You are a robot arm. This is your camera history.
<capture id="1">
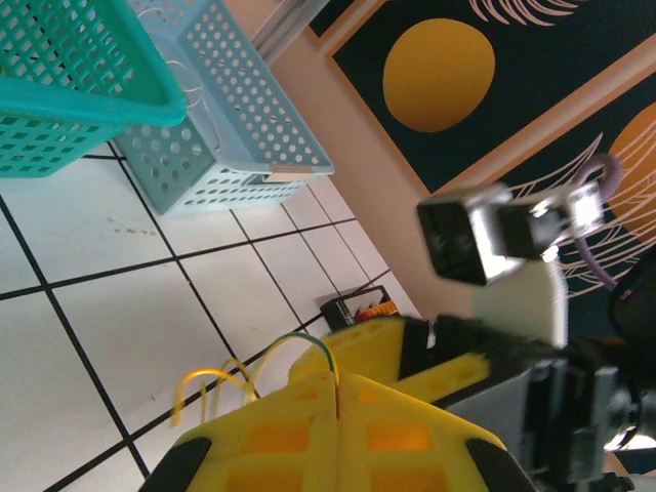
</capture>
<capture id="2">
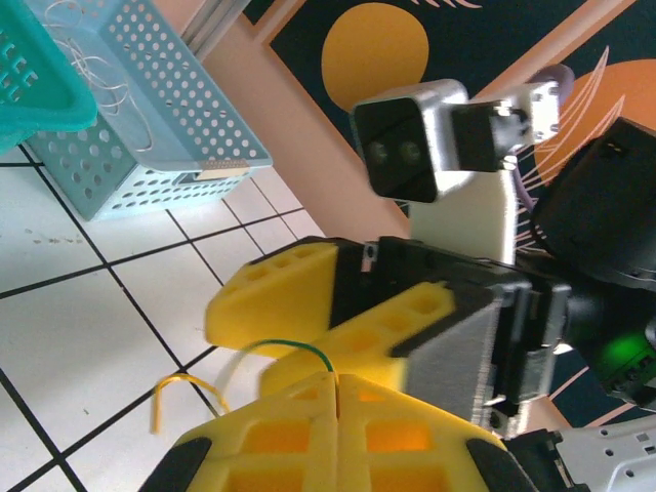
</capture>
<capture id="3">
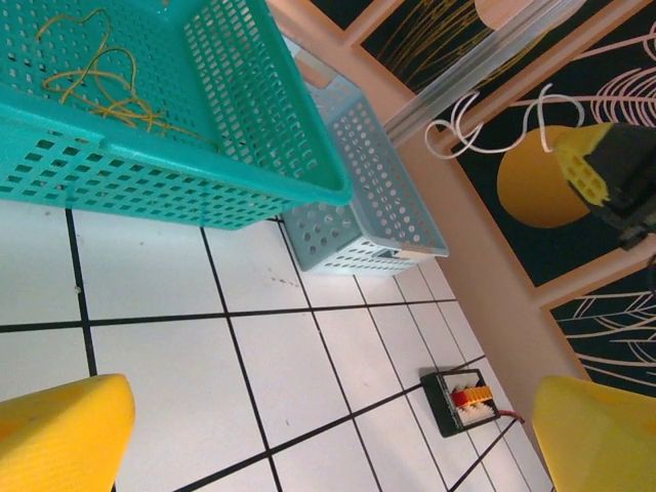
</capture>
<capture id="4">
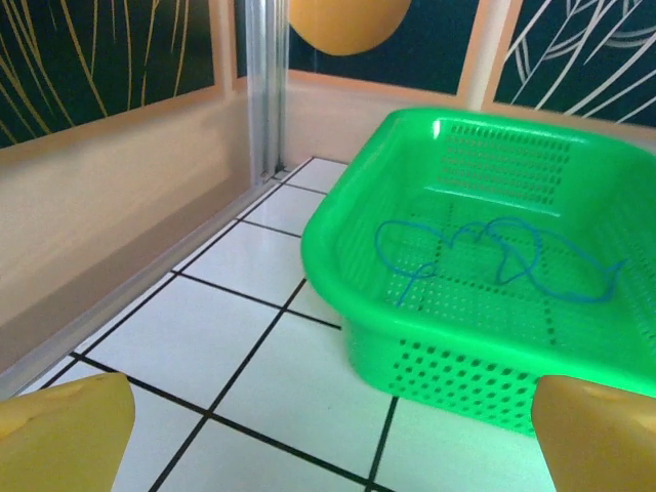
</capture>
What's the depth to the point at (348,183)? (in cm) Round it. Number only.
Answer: 28
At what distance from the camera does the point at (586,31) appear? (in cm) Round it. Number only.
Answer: 40
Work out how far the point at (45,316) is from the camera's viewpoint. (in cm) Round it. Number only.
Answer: 31
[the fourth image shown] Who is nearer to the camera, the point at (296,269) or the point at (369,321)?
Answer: point at (369,321)
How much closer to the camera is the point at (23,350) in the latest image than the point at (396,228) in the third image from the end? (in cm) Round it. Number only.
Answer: 40
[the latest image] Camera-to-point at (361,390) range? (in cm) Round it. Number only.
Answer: 26
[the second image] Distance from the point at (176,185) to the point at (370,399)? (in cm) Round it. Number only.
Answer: 32
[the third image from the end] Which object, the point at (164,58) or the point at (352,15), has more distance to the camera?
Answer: point at (352,15)
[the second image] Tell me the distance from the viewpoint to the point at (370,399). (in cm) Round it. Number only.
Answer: 8
